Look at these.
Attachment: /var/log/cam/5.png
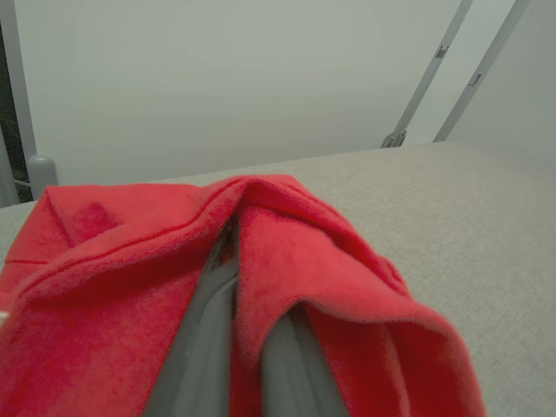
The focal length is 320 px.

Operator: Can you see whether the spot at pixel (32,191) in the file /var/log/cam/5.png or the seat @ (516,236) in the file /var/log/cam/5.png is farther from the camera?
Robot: spot at pixel (32,191) in the file /var/log/cam/5.png
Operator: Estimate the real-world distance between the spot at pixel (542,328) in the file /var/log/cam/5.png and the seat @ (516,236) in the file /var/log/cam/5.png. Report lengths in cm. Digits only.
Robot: 14.4
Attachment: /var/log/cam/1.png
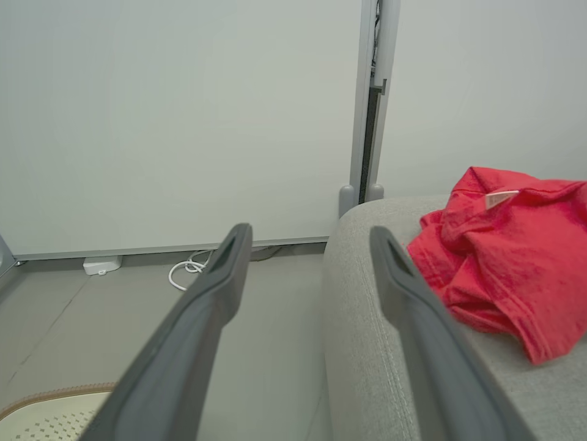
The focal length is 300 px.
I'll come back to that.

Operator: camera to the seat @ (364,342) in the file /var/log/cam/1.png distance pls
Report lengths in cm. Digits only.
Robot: 29.5
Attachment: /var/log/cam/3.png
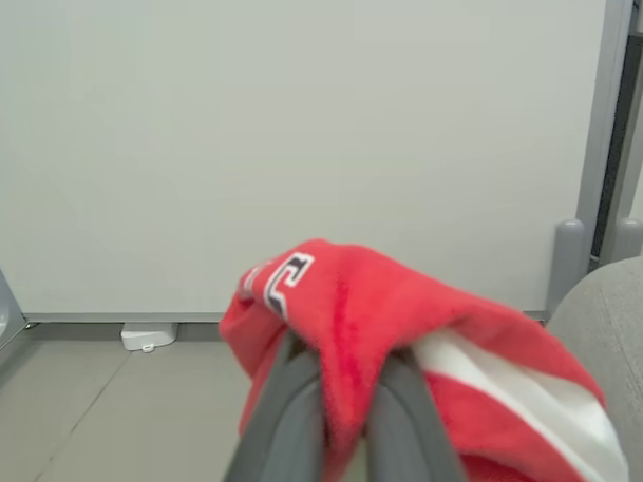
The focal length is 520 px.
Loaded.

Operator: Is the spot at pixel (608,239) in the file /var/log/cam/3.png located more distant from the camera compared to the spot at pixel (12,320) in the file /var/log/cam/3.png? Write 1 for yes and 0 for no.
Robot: 0
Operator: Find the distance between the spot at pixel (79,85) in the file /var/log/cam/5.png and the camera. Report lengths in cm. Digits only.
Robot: 42.4
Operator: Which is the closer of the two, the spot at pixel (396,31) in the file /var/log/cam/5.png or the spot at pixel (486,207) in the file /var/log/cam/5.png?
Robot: spot at pixel (486,207) in the file /var/log/cam/5.png
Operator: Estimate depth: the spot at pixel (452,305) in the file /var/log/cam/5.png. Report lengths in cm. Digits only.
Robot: 25.8
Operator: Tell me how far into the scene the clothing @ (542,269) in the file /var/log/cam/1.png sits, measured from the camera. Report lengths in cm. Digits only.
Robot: 21.0
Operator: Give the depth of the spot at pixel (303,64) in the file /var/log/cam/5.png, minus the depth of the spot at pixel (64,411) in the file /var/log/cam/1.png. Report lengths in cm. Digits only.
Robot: 21.9
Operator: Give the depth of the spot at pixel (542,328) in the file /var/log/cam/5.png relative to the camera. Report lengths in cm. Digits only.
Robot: 26.4
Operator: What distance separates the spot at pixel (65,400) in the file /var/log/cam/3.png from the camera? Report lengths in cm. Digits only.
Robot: 84.7
